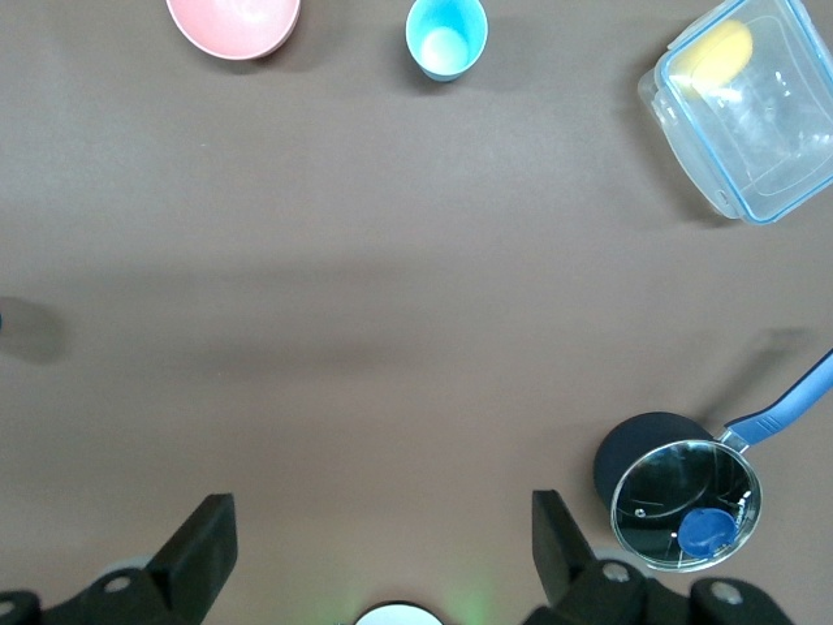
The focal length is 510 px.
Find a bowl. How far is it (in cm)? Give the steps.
Pixel: (233, 22)
Opposite edges: (180, 30), (292, 30)
Apparent size = 292 - 180 = 112 px
True size ≈ 11.8 cm
Depth = focal length * true size / apparent size = 510 * 11.8 / 112 = 53.7 cm
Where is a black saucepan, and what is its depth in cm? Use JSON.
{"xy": [677, 492], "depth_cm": 59.7}
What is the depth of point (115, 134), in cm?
57.5
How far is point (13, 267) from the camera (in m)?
0.616
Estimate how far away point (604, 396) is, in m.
0.632
